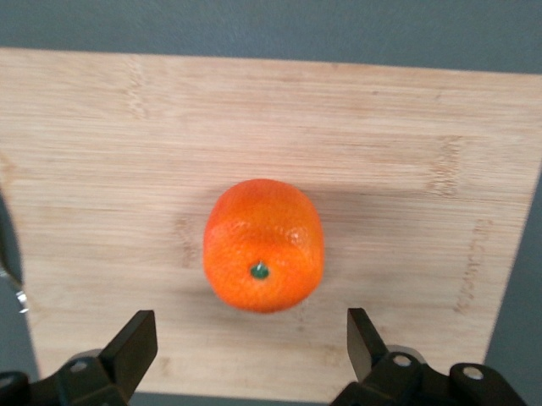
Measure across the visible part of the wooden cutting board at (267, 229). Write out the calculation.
Physical span ≈ 32.3 cm
Opposite edges: (14, 218), (518, 240)
Span in pixels = √((518 − 14)² + (240 − 218)²) = 504 px
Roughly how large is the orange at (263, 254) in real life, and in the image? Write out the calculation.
Physical span ≈ 7.0 cm
Opposite edges: (263, 179), (263, 312)
Span in pixels = 312 − 179 = 133 px
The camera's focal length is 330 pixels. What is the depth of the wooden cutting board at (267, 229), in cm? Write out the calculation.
Depth = focal length × physical span / span in pixels = 330 × 32.3 / 504 = 21.1 cm
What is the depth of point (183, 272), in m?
0.217
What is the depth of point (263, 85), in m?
0.183
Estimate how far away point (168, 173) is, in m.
0.198
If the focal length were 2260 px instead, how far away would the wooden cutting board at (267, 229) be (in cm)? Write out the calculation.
Depth = focal length × physical span / span in pixels = 2260 × 32.3 / 504 = 144.8 cm
